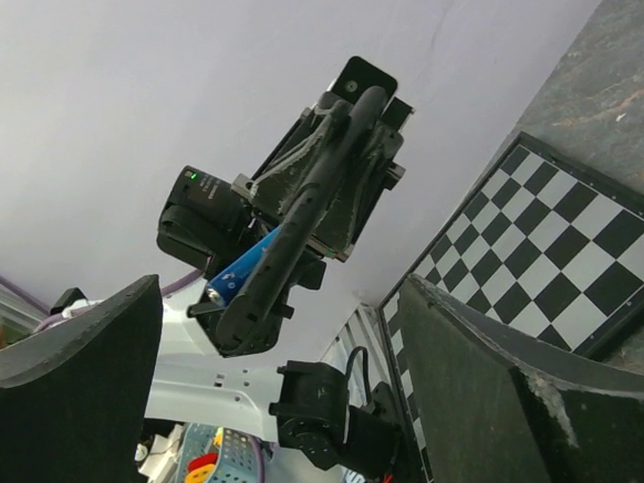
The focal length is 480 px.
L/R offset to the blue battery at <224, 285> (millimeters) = left 19
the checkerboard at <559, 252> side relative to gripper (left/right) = right
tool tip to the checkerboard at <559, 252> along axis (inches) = 6.9
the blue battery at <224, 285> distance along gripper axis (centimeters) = 0.7
